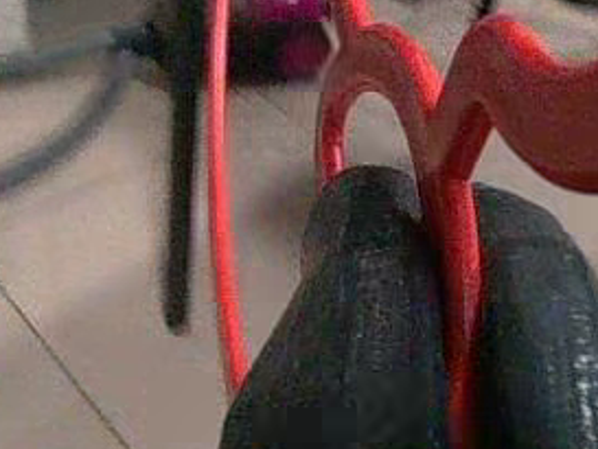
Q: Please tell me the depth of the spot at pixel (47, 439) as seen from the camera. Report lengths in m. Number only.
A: 0.947
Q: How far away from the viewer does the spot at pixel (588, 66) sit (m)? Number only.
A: 0.059
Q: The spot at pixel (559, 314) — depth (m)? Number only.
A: 0.066
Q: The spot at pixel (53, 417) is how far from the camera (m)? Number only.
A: 0.963
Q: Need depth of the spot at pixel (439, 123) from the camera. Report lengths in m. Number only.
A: 0.075
